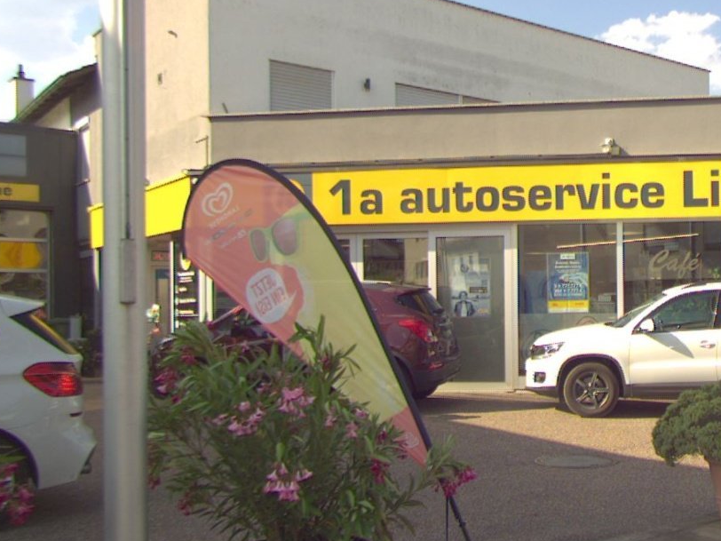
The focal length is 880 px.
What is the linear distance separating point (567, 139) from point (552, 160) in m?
0.44

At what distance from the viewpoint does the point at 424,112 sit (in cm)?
1344

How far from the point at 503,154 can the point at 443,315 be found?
9.63 ft

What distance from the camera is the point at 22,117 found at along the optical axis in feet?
80.6

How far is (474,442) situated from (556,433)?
3.27 ft

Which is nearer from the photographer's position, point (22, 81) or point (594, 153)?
point (594, 153)

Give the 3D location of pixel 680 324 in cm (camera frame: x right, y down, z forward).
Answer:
(383, 62, 1011)

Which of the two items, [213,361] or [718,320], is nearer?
[213,361]

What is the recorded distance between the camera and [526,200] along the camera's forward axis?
12727 mm

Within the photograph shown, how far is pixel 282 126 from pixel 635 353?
6.68 meters

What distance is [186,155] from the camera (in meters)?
15.5

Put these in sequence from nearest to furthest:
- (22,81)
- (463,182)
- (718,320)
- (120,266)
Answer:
(120,266) → (718,320) → (463,182) → (22,81)

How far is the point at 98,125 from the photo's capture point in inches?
791

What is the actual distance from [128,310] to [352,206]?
10.5 metres

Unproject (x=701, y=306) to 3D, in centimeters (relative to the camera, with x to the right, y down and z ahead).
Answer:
(408, 41, 1006)

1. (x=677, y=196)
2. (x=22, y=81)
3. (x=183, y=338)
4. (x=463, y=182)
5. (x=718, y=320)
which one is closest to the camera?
(x=183, y=338)

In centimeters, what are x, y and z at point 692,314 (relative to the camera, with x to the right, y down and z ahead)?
(393, 49, 999)

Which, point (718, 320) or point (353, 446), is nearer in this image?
point (353, 446)

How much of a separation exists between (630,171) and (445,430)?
16.3ft

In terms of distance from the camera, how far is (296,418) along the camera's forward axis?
35.0 ft

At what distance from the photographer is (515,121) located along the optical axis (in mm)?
13034

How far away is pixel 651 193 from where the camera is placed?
39.8ft

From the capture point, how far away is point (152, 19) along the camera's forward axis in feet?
10.4
